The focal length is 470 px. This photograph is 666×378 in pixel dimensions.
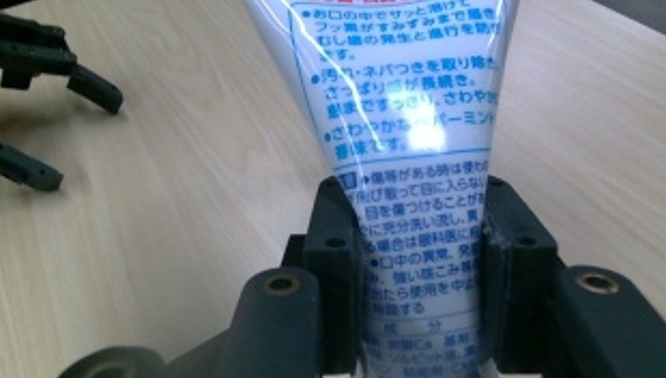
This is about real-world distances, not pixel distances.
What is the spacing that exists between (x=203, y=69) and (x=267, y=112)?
0.089 m

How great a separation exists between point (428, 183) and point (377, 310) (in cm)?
2.6

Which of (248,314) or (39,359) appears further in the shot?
(39,359)

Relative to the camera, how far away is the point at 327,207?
0.090m

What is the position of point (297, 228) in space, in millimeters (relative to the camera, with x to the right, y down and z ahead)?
(-21, 24, 288)

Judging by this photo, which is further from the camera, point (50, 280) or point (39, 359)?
point (50, 280)

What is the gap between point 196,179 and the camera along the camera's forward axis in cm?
32.6

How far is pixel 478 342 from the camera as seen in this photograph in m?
0.087

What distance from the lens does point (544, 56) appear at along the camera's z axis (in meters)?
0.368

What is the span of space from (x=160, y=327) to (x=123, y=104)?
209 millimetres

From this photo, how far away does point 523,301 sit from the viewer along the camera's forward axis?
0.076 metres

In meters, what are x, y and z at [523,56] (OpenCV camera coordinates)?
(0.157, -0.109, 0.372)

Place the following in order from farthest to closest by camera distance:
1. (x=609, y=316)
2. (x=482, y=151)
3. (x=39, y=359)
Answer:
(x=39, y=359)
(x=482, y=151)
(x=609, y=316)

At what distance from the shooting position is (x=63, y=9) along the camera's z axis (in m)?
0.509

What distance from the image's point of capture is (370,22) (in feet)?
0.284

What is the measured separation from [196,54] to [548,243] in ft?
1.326

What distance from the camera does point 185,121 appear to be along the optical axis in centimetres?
36.7

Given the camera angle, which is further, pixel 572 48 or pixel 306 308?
pixel 572 48

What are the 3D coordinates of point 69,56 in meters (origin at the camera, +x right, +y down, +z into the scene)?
(-0.193, -0.098, 0.357)

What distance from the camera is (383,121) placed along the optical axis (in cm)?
8.5

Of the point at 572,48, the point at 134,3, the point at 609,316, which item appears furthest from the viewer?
the point at 134,3

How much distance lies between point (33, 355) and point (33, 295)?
0.128 ft

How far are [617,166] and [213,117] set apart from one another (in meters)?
0.289
